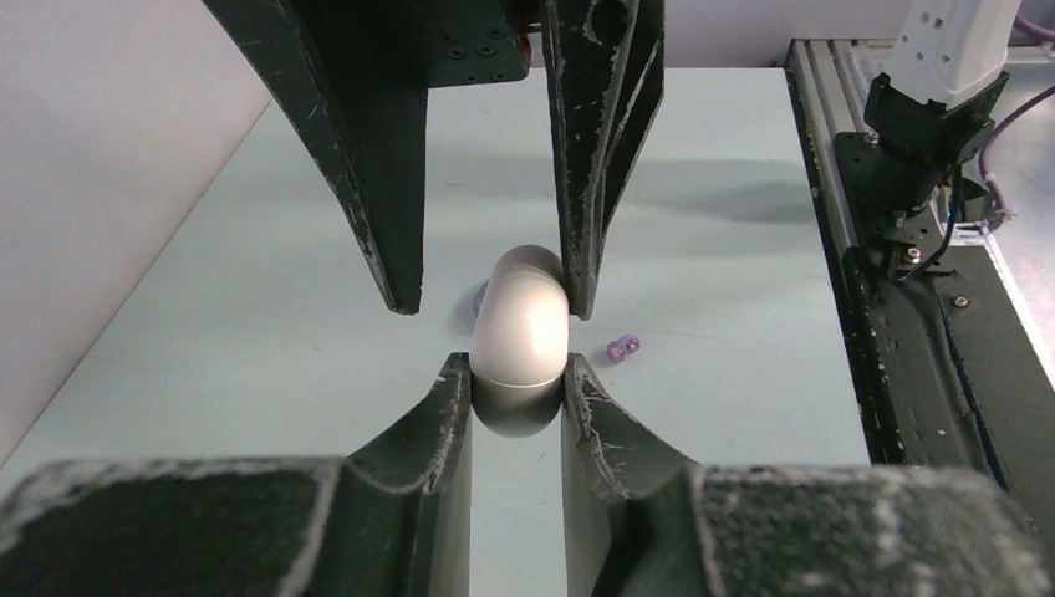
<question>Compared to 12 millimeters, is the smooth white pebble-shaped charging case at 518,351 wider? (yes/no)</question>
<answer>yes</answer>
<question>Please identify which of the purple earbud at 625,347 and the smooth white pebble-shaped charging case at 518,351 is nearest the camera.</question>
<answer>Of the purple earbud at 625,347 and the smooth white pebble-shaped charging case at 518,351, the camera is closer to the smooth white pebble-shaped charging case.</answer>
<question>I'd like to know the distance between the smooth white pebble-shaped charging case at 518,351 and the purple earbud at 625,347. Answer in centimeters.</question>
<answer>As the crow flies, the smooth white pebble-shaped charging case at 518,351 to the purple earbud at 625,347 is 34.5 centimeters.</answer>
